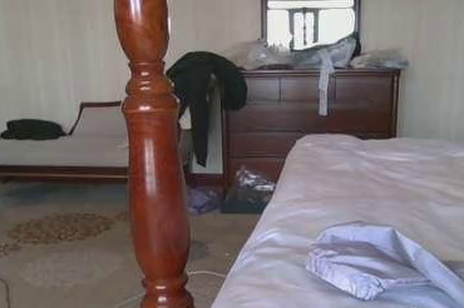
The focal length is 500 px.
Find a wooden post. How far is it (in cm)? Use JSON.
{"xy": [158, 207], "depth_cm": 78.5}
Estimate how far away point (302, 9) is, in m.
3.523
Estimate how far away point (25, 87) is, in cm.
395.5
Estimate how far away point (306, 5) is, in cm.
351.6
